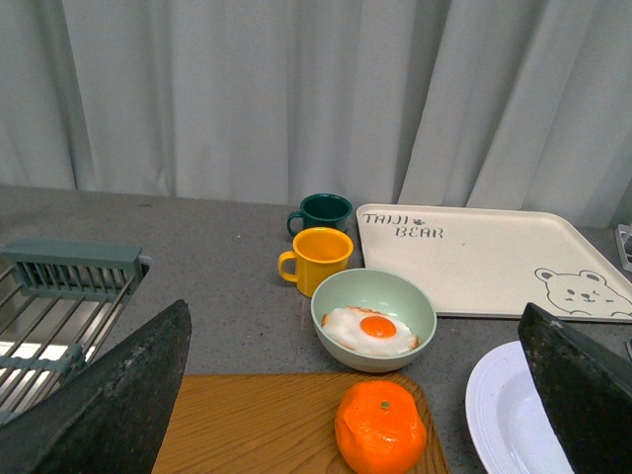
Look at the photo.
Q1. How much distance separates the camera from the orange at [380, 426]? (in cm) Roughly is fine.
A1. roughly 30 cm

Q2. Depth estimate for the surface at [598, 293], please. (in cm) Roughly is fine.
A2. roughly 56 cm

Q3. distance the surface at [117, 199] and the orange at [380, 426]
(in cm) Roughly is fine.
A3. roughly 63 cm

Q4. Estimate the distance from the camera to the surface at [117, 199]. (in cm) Roughly is fine.
A4. roughly 72 cm

Q5. I need the actual distance from the surface at [598, 293] to the surface at [243, 367], not the on-screen one. (in cm) Roughly is fine.
A5. roughly 51 cm

Q6. The surface at [135, 24] closer than 92 cm to the lens? (yes/no)
A6. yes

Q7. what is distance of the surface at [243, 367] to the camera
(in cm) Roughly is fine.
A7. roughly 42 cm

Q8. How far into the scene is the surface at [389, 40], counting from the camera? (in cm) Roughly is fine.
A8. roughly 57 cm

